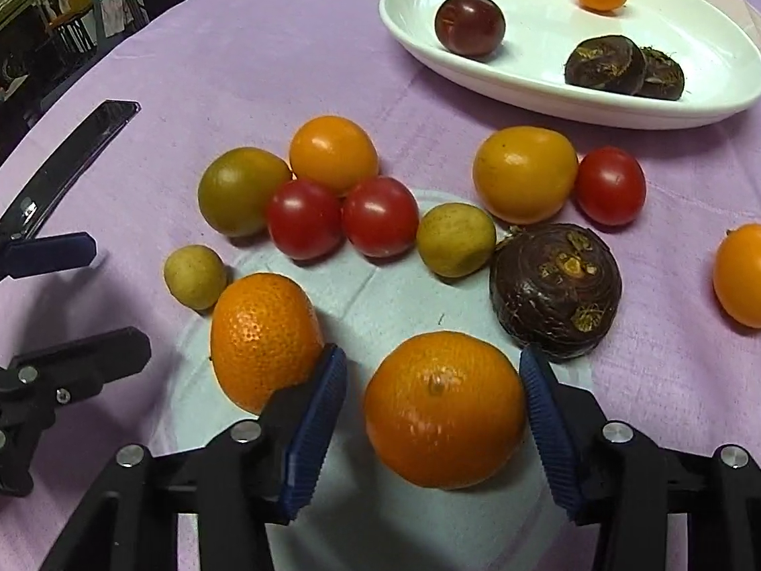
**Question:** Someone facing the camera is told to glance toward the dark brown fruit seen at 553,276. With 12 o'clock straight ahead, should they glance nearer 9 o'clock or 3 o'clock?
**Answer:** 9 o'clock

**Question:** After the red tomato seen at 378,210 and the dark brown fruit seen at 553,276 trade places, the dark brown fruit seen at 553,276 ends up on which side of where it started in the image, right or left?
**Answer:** left

